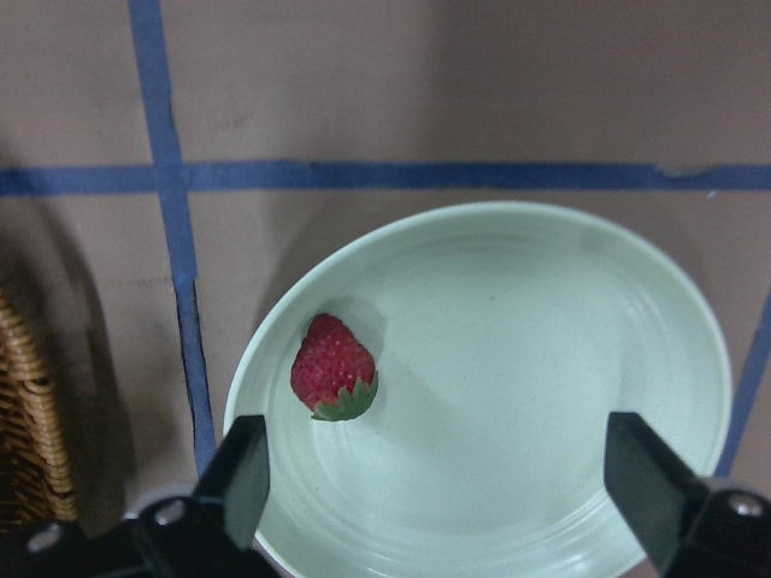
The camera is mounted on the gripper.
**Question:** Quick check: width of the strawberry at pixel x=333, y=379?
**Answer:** approximately 3.4 centimetres

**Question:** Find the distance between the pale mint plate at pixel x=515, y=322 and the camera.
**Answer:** approximately 21.9 centimetres

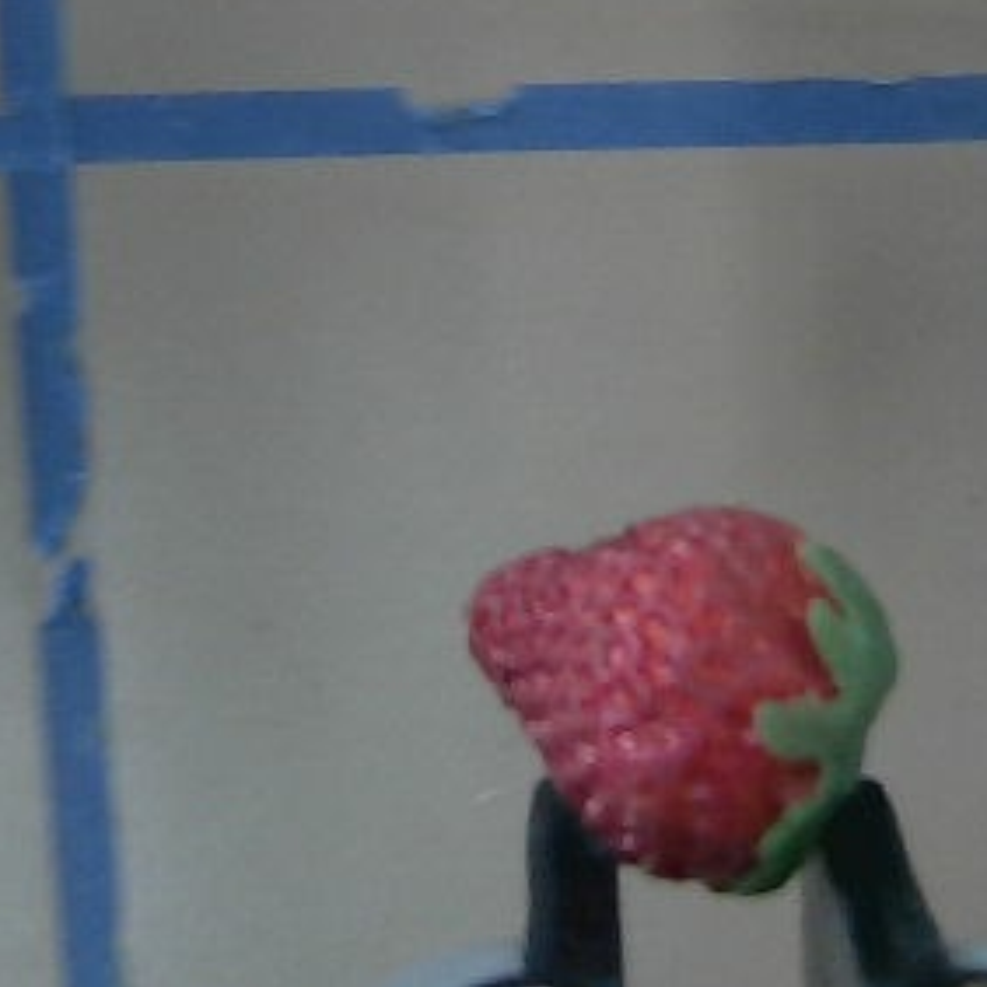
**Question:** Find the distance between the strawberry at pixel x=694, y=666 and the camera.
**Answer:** approximately 14.0 centimetres

